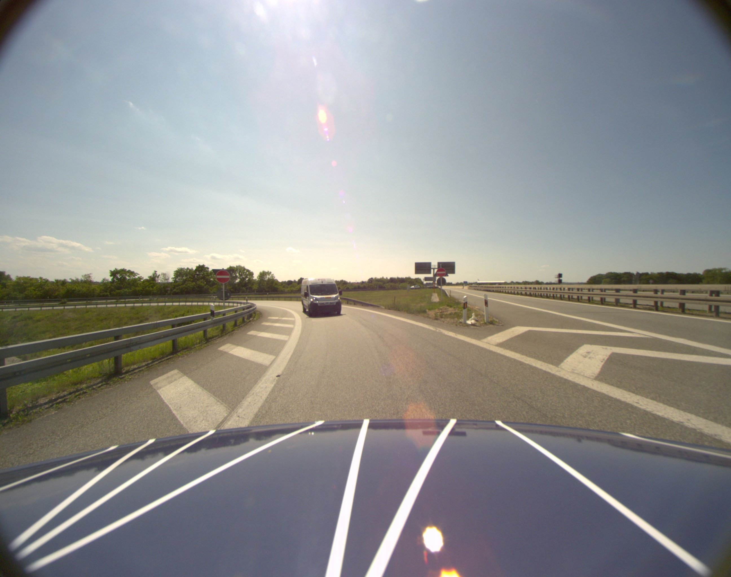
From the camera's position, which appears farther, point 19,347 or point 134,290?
point 134,290

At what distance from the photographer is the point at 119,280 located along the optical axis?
7797 cm

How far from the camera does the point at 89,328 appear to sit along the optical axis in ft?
135

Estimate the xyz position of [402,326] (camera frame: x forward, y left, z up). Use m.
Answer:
(10.46, -1.44, -1.45)

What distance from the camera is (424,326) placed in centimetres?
1023

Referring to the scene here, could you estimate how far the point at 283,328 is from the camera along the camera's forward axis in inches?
473

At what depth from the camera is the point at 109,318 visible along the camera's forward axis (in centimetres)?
4369

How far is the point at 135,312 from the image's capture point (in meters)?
43.6

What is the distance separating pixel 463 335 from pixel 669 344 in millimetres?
4547

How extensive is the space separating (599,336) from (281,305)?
30.6 m

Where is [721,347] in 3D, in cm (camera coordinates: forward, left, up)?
(561, -775, -123)

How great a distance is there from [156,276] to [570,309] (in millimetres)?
98924

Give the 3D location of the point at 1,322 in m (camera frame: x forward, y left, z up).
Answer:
(40.93, 58.30, -4.94)

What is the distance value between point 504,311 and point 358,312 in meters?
8.88

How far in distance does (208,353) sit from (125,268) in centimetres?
10000

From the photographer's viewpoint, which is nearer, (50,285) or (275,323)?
(275,323)

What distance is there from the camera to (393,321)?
12297 mm

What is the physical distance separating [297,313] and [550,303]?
17.9 metres

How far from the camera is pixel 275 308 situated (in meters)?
26.8

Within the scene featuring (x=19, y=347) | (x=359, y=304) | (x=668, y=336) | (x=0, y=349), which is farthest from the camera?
(x=19, y=347)

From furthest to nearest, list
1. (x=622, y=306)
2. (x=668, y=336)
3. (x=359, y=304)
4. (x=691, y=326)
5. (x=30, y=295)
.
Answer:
(x=30, y=295) → (x=359, y=304) → (x=622, y=306) → (x=691, y=326) → (x=668, y=336)

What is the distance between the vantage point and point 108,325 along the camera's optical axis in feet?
127

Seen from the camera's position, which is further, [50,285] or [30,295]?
[50,285]
